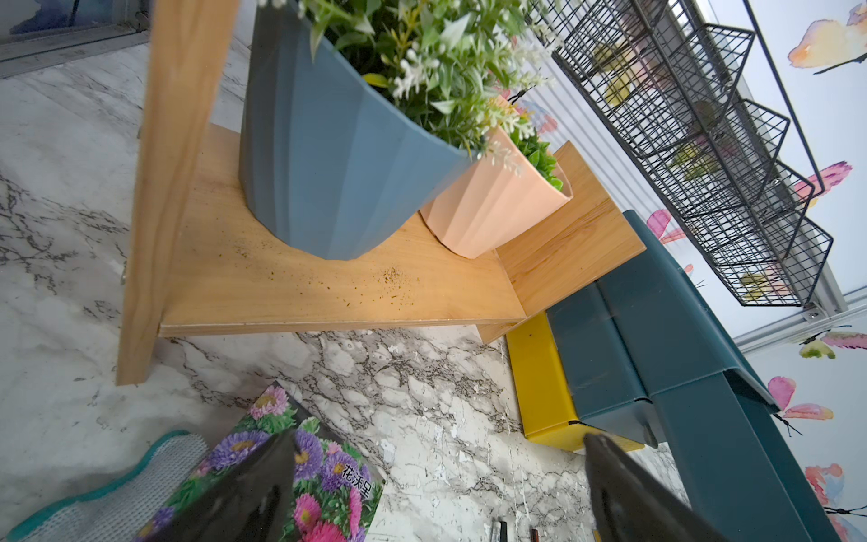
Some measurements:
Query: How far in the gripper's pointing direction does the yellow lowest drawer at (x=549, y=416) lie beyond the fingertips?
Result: 185 millimeters.
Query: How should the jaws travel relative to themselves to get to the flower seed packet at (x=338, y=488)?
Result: Left by 67 millimeters, down by 124 millimeters, forward by 61 millimeters.
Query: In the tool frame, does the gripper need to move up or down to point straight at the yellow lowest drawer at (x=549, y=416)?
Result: Down.
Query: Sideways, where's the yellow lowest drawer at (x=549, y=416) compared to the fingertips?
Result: Right by 130 millimeters.
